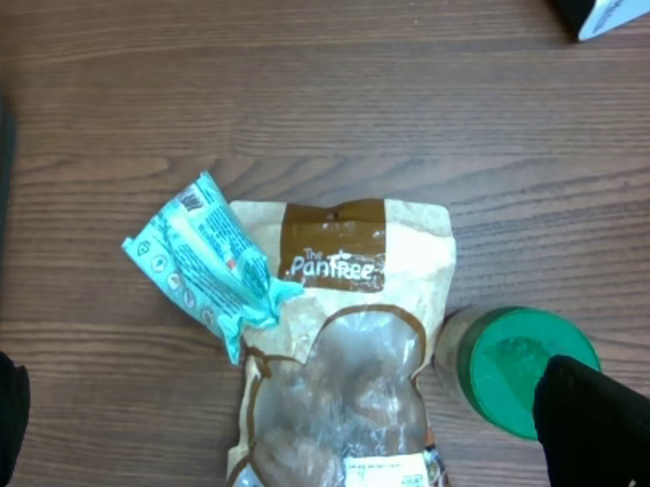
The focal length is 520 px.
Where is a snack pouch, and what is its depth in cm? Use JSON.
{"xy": [335, 425], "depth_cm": 31.0}
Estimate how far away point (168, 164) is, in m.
0.389
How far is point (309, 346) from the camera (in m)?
0.324
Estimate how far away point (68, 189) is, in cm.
39.2
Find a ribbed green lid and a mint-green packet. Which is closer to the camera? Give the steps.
Ribbed green lid: pixel (516, 335), depth ≈ 26.6 cm
Mint-green packet: pixel (192, 249), depth ≈ 33.8 cm
Compare the depths: 26.6 < 33.8
Closer: ribbed green lid
